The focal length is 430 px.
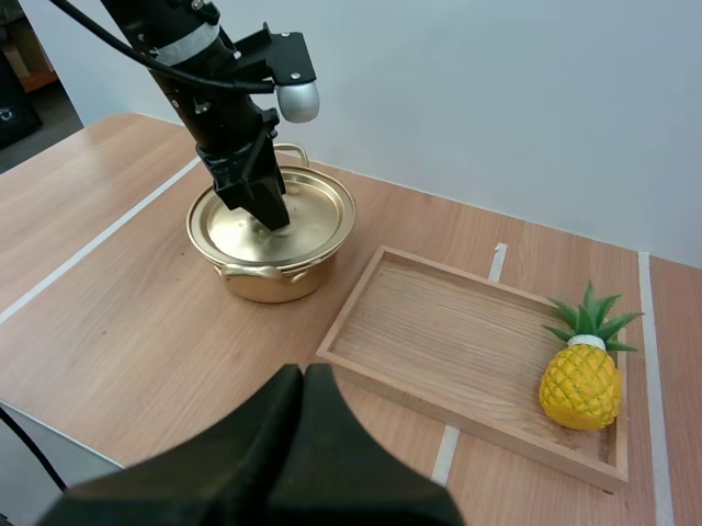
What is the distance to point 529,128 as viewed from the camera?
1.578ft

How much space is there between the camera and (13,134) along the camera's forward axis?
6.107 ft

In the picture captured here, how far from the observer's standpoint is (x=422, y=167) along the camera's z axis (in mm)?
572

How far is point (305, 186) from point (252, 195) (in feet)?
0.414

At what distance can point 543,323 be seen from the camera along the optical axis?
433 millimetres

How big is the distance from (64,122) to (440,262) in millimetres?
2241

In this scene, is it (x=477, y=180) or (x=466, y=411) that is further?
(x=477, y=180)

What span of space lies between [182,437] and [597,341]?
1.168ft

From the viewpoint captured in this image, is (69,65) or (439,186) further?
(69,65)

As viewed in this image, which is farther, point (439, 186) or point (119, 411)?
point (439, 186)

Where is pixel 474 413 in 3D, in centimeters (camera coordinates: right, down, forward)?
(9.9, 12.2, 35.0)

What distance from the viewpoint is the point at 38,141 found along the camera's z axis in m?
1.899

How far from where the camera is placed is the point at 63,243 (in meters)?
0.503

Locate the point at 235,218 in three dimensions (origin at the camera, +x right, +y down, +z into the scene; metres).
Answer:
(-0.121, -0.048, 0.433)

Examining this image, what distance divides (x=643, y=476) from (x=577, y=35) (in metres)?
0.396

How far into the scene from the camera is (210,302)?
45.0 centimetres

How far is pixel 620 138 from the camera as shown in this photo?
17.67 inches

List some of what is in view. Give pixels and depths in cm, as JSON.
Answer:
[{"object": "pot", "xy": [269, 247], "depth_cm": 40.4}, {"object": "yellow toy pineapple", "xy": [581, 378], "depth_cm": 32.8}]
